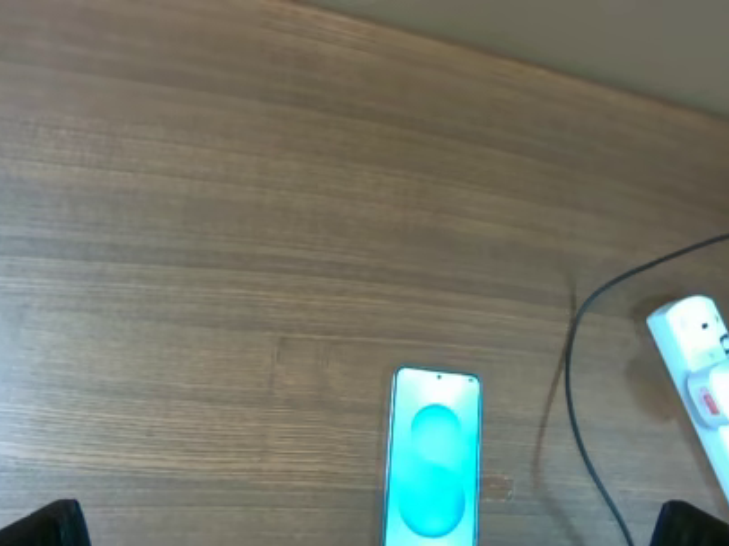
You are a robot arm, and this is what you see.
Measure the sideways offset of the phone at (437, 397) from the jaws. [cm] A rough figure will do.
5 centimetres to the right, more or less.
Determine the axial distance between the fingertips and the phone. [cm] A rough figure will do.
Roughly 30 centimetres.
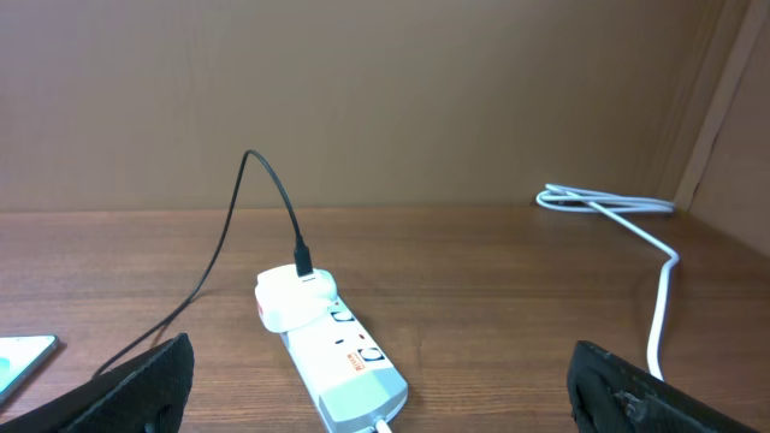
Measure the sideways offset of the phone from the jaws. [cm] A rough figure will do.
31 centimetres to the left, more or less.
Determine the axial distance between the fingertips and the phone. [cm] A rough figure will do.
Roughly 18 centimetres.
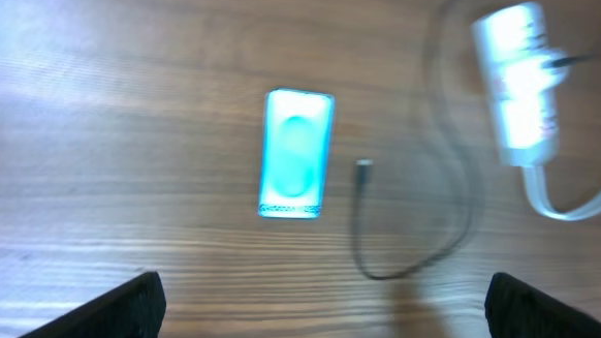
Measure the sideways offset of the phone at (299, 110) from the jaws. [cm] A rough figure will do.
3 centimetres to the left, more or less.
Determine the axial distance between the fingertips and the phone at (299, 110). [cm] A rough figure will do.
Roughly 29 centimetres.
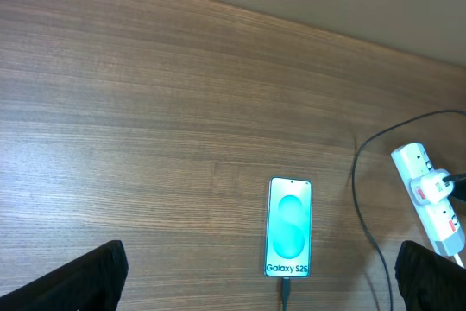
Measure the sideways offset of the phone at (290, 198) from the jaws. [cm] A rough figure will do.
4 centimetres to the right, more or less.
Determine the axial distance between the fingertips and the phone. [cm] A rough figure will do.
Roughly 29 centimetres.
